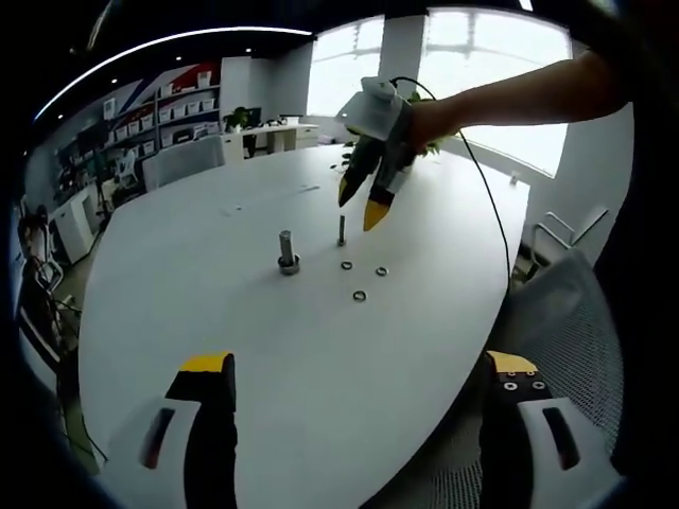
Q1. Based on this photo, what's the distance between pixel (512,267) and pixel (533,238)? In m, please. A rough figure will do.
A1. Looks like 0.98 meters.

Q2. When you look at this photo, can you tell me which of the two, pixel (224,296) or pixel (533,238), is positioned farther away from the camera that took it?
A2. My answer is pixel (533,238).

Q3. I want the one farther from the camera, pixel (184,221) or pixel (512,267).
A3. Pixel (184,221) lies farther out.

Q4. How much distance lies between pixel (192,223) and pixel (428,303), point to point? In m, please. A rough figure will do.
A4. About 0.55 meters, straight-line.

